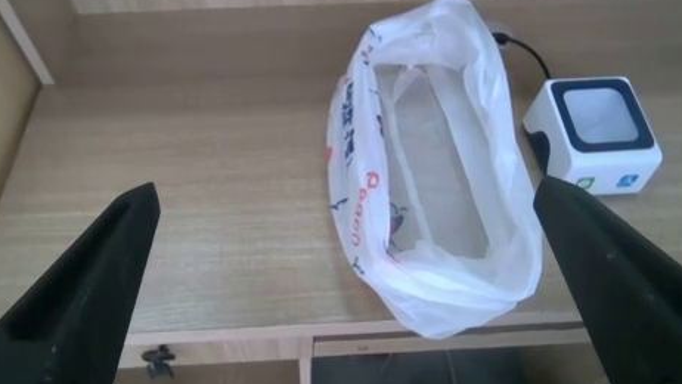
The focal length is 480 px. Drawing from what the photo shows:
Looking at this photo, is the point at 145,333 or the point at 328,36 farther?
the point at 328,36

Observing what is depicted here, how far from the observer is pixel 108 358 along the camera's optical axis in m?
0.098

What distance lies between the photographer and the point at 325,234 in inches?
19.13

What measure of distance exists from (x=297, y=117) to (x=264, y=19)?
0.639 ft

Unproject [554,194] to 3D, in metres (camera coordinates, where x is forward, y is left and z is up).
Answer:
(0.132, -0.055, -0.001)

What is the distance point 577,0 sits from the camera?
0.754 metres

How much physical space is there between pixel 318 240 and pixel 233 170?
0.412 ft

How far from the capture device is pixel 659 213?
0.533 meters

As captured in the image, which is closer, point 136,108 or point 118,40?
point 136,108

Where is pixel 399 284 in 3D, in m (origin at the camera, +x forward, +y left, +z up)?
(0.379, -0.044, -0.072)

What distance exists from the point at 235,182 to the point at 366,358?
743mm

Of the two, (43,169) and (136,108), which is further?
(136,108)

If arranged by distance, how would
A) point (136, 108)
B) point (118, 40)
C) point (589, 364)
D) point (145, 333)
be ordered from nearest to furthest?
point (145, 333)
point (136, 108)
point (118, 40)
point (589, 364)

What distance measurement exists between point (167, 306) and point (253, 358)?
160 mm

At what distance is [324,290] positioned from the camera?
450 millimetres

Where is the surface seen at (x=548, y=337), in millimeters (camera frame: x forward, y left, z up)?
(555, -228, -163)

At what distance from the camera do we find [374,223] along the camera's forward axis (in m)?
0.383

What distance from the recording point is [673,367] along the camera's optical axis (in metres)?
0.087

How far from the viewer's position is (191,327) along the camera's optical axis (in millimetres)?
416

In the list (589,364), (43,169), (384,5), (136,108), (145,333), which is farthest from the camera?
(589,364)

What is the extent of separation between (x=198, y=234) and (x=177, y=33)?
32.8cm

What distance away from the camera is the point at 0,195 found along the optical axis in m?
0.515

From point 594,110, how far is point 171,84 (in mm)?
477
